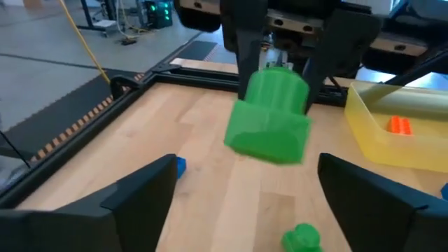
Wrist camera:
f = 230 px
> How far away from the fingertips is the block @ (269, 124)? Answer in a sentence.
The gap between the jaw tips and the block @ (269, 124) is about 1.1 in.
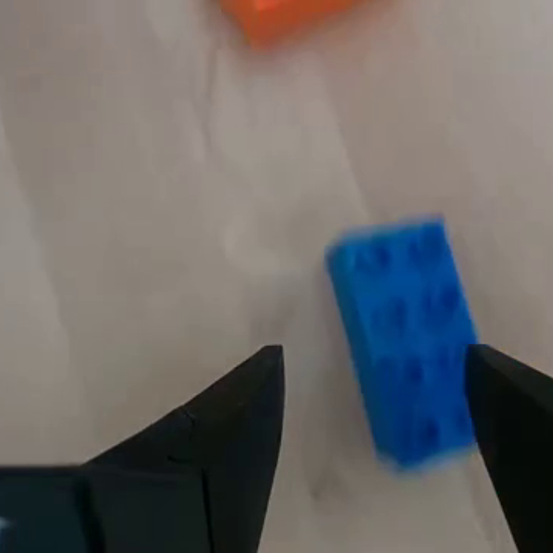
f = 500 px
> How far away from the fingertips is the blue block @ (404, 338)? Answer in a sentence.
The gap between the jaw tips and the blue block @ (404, 338) is about 1.0 in.
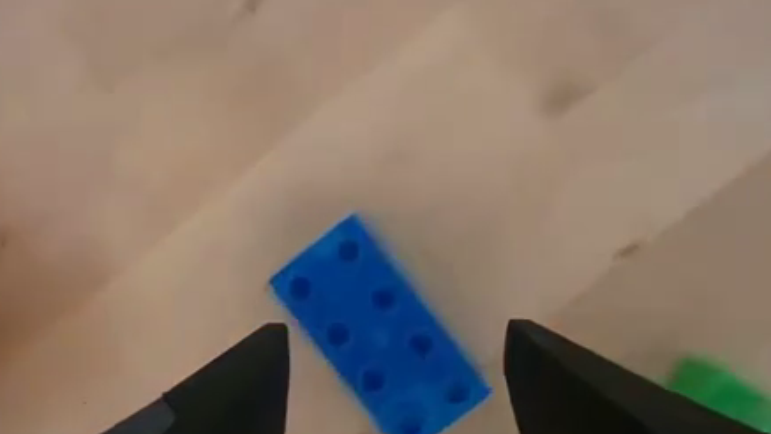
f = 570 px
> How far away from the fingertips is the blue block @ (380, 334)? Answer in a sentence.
The gap between the jaw tips and the blue block @ (380, 334) is about 1.7 in.
